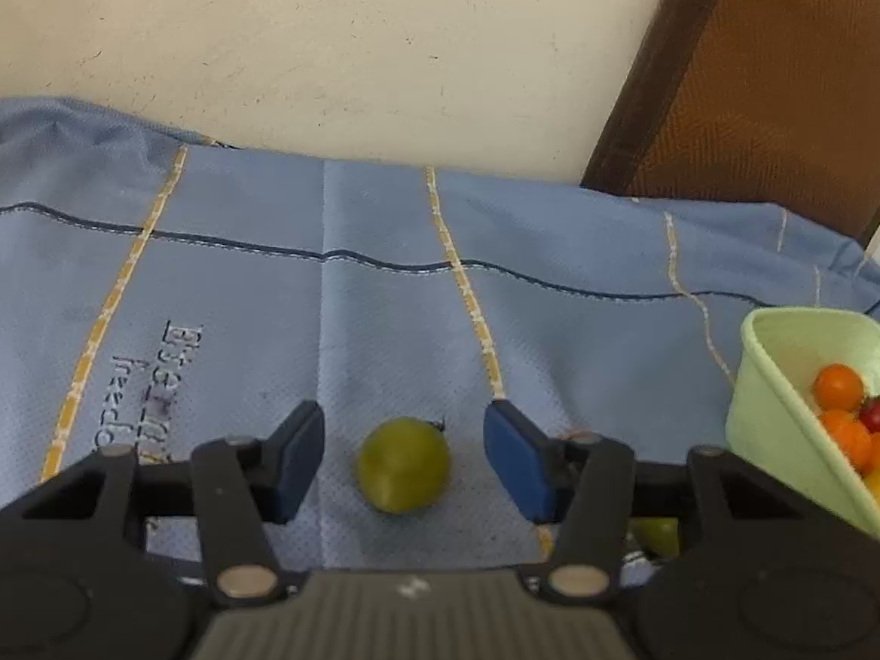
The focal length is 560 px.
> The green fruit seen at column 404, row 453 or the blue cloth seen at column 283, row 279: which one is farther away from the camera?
The blue cloth.
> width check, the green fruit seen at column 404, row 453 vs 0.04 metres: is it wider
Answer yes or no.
No.
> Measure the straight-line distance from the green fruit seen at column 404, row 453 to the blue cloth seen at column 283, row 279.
4.7 inches.
